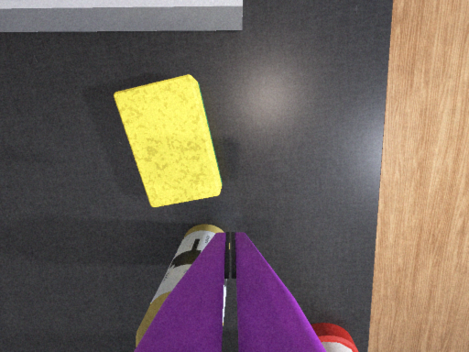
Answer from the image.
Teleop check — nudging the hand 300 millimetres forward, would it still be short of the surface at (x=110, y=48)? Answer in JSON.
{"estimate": false}
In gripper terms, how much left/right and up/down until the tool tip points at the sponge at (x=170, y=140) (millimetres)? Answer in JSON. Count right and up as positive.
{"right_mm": -55, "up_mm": 41}
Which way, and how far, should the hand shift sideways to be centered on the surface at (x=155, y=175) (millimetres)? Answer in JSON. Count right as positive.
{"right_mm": -74}
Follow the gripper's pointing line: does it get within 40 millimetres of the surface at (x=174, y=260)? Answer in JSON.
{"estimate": false}
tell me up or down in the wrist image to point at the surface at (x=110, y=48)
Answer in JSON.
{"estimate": "up"}
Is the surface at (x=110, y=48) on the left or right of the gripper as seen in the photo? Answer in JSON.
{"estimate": "left"}
